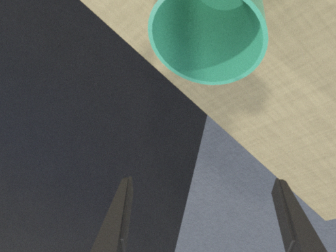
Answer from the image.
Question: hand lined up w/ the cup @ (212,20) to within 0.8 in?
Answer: No

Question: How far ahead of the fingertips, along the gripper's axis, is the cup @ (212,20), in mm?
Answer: About 183 mm, forward only.

